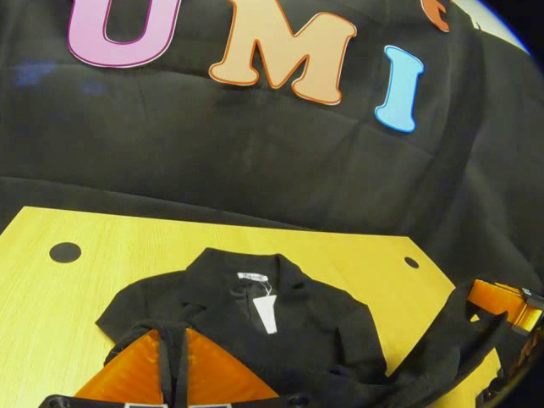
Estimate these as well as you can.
- i need the depth for the point at (330, 322)
A rough figure will do.
- about 339 mm
- What's the distance from my viewpoint to the yellow wooden table at (18, 314)? A rough figure will do.
- about 182 mm
- I'd like the distance from the camera to the black garment at (297, 314). A rough figure will do.
- about 347 mm
- How far is the point at (206, 78) from me, looking through this camera? A rough figure will do.
- about 516 mm
- Determine whether the point at (218, 398) or the point at (169, 301) is closer to the camera.
- the point at (218, 398)
